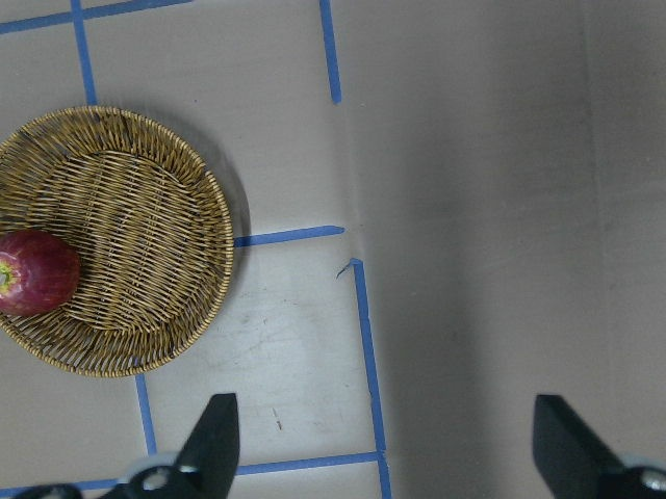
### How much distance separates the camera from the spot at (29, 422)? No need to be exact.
0.50 metres from the camera.

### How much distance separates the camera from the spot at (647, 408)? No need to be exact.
0.49 metres from the camera.

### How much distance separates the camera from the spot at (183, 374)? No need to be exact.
0.49 metres from the camera.

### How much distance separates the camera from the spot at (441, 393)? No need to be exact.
0.49 metres from the camera.

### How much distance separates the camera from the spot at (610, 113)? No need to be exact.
0.45 metres from the camera.

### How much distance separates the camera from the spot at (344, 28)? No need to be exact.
0.45 metres from the camera.

